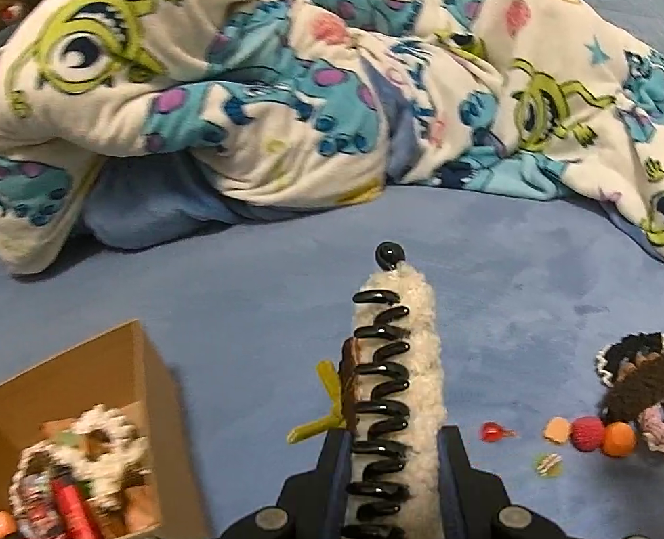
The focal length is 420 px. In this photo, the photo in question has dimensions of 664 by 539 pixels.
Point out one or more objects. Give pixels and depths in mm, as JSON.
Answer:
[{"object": "open brown cardboard box", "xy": [65, 474], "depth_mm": 219}, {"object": "blue bed", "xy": [241, 311], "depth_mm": 414}, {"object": "rumpled cartoon-print blanket", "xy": [337, 81], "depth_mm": 520}]

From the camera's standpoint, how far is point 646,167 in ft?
1.33

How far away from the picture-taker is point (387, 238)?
484 mm

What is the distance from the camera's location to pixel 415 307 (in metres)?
0.13

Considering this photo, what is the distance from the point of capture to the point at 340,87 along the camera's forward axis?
1.695 ft

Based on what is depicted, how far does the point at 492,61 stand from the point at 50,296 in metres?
0.78

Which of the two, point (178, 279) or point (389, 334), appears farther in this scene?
point (178, 279)

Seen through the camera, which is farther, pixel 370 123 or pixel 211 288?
pixel 370 123

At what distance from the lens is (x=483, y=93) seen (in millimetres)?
592

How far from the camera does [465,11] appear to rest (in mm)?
610

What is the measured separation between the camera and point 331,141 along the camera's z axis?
518 millimetres

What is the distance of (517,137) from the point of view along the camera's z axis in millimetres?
567

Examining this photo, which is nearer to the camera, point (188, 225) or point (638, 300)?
point (638, 300)

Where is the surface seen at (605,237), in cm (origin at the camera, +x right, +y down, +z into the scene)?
(32.6, -5.0, 42.7)

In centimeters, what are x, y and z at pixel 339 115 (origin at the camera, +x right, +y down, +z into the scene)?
(0.4, -20.0, 51.6)

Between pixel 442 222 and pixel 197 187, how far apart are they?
12.66 inches

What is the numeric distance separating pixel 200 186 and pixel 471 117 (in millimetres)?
399

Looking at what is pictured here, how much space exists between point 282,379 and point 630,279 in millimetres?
364
